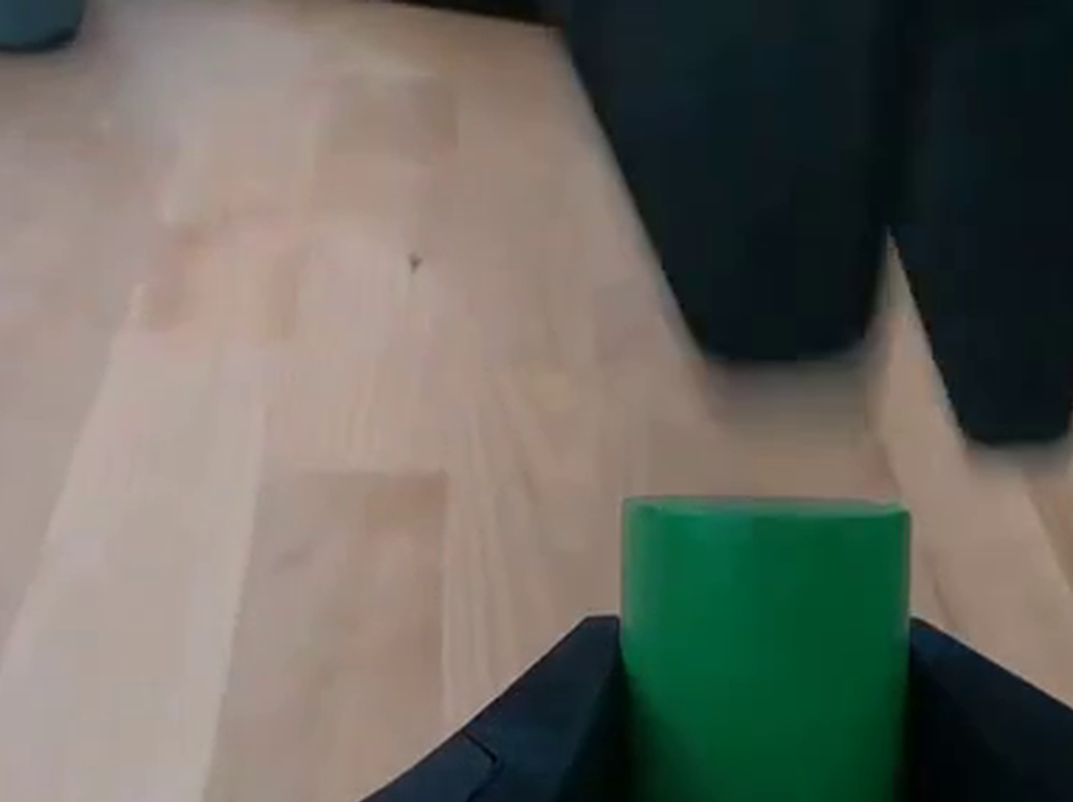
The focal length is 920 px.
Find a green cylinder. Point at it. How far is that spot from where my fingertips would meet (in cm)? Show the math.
Where the fingertips would meet: at (754, 674), depth ≈ 11.0 cm
Green cylinder: at (767, 707), depth ≈ 8.0 cm
Forward = object depth - fingertip depth = 8.0 - 11.0 = -3.0 cm
Right of the fingertips ≈ -0.2 cm
Down from the fingertips ≈ -0.2 cm
Distance = sqrt(forward^2 + right^2 + down^2) = sqrt((-3.0)^2 + (-0.2)^2 + (-0.2)^2) = 3.0 cm
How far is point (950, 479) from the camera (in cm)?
29.7
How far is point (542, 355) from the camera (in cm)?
29.2
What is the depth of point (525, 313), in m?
0.30
